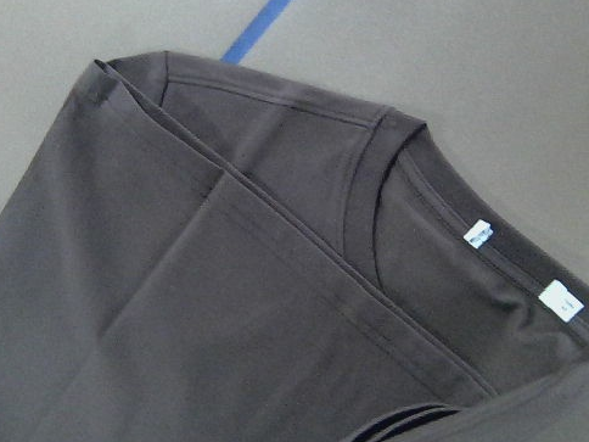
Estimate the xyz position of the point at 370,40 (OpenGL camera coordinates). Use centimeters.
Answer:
(4.2, 9.9, -31.1)

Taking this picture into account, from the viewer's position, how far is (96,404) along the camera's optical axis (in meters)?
0.350

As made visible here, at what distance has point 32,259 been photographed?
1.164 ft

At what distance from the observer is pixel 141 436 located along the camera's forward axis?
1.134ft

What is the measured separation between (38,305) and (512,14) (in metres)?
0.326

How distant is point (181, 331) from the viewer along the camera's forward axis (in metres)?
0.340

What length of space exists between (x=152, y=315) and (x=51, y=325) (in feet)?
0.228

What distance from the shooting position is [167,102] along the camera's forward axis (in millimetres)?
330

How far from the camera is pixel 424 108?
1.008ft

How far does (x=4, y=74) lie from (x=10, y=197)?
0.078 meters

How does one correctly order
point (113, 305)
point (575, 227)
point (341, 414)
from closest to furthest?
point (575, 227) < point (341, 414) < point (113, 305)

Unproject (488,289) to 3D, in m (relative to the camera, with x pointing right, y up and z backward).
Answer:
(0.103, -0.036, -0.301)

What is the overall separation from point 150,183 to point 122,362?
0.113 m

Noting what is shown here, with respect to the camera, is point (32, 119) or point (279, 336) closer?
point (279, 336)

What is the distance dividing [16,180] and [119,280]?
94mm

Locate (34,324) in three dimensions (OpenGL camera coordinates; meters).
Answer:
(-0.167, -0.066, -0.356)

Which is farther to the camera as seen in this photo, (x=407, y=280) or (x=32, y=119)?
(x=32, y=119)

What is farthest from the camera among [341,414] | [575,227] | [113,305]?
[113,305]

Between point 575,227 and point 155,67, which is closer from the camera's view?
point 575,227

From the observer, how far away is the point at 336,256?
319 mm

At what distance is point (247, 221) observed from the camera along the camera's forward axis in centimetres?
32.9

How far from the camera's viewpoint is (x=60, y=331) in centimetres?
35.3

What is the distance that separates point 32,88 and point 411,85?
0.232 m
